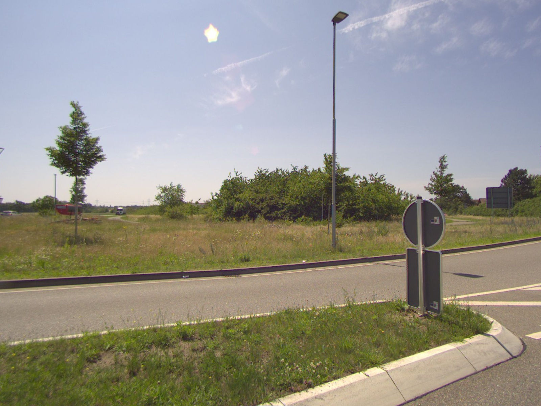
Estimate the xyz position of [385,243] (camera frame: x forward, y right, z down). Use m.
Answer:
(12.97, 4.49, 1.51)

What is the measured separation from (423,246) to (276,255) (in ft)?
19.4

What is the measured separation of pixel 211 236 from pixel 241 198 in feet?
102

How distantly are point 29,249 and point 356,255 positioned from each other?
984 cm

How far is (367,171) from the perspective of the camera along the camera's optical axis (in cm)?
5353

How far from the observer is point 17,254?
8.64 metres

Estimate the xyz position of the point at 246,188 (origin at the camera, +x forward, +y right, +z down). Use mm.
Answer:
(45679, -3311, -1875)

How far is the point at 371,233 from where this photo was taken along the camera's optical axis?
14.5 m

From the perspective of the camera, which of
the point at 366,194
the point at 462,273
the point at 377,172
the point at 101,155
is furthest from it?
the point at 377,172

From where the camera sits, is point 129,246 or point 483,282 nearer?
point 483,282

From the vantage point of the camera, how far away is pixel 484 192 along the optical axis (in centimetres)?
4957

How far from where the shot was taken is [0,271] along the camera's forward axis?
7.28m

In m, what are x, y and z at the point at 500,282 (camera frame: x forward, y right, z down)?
(6.84, 4.75, 1.56)

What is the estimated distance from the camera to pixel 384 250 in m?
11.6

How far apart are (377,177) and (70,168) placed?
4651cm

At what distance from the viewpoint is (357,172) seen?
49218mm

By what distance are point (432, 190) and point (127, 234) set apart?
2259 cm

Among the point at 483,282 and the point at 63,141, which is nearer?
the point at 483,282

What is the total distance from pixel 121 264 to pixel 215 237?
15.6 feet

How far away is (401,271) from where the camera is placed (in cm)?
819

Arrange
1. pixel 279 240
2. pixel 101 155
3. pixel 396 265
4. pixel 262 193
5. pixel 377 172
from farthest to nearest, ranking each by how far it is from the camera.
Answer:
pixel 377 172
pixel 262 193
pixel 101 155
pixel 279 240
pixel 396 265

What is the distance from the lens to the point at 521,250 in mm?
11989
